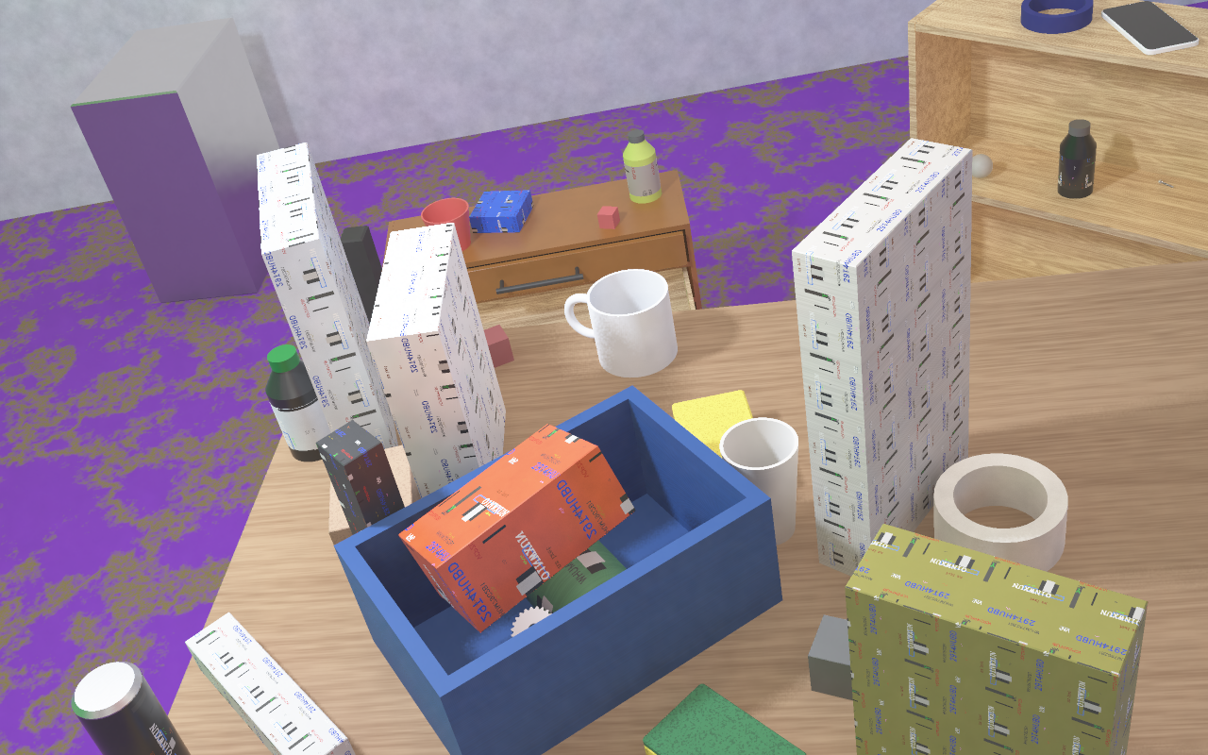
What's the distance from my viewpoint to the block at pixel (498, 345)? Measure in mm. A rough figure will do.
1394 mm

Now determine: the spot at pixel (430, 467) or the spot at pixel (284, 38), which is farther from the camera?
the spot at pixel (284, 38)

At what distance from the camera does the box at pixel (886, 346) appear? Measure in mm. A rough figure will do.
952 mm

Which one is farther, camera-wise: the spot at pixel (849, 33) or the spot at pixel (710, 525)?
the spot at pixel (849, 33)

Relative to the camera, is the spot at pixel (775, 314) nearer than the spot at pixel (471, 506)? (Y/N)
N

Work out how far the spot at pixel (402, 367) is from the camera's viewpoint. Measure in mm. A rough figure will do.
1083 mm

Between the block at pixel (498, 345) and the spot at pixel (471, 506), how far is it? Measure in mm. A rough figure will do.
409 mm

